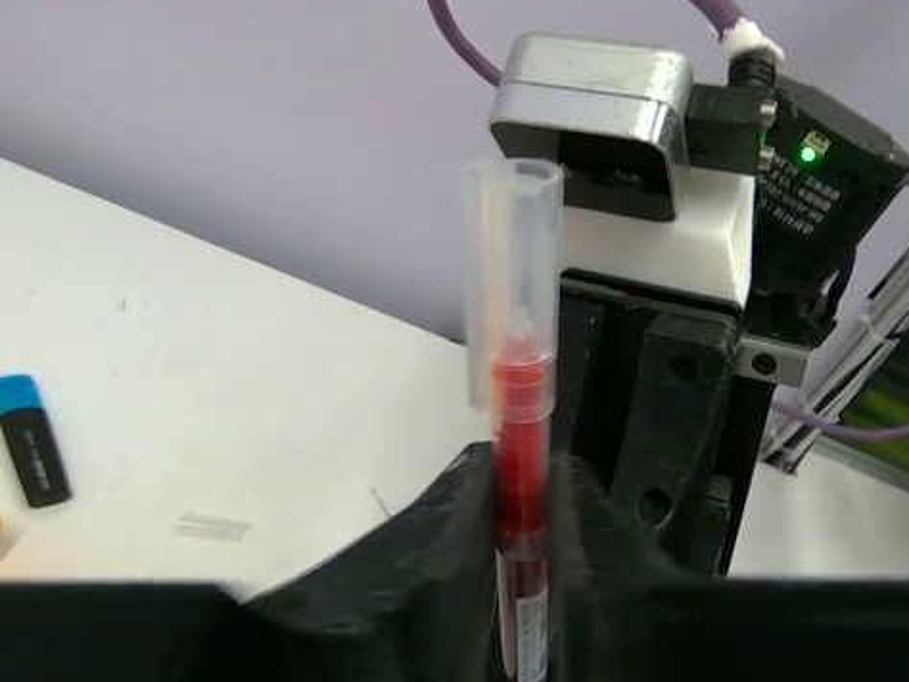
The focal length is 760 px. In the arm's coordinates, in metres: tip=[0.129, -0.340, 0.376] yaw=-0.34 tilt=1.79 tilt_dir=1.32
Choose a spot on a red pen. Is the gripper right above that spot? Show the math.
Red pen: pixel (516, 196)
Where the gripper would land: below the picture
Gap right in the picture ≈ -0.022 m
Gap up in the picture ≈ -0.011 m (as if seen from straight overhead; perspective puts the point's pixel above the landing spot)
Picture right, in the arm's axes = (cos(yaw), sin(yaw)) = (cos(-0.34), sin(-0.34)) = (0.943, -0.333)
Picture up, in the arm's axes = (-sin(yaw), cos(yaw)) = (0.333, 0.943)
Move = gap right × picture right + gap up × picture up = -0.022 × (0.943, -0.333) + (-0.011) × (0.333, 0.943) = (-0.024, -0.003) m
New position = tip + move = (0.129, -0.340) + (-0.024, -0.003) = (0.105, -0.343) m
Length of the move = √((-0.024)² + (-0.003)²) = 0.024 m
Lined up (within 0.02 m)? 0.024 ≥ 0.02, so no
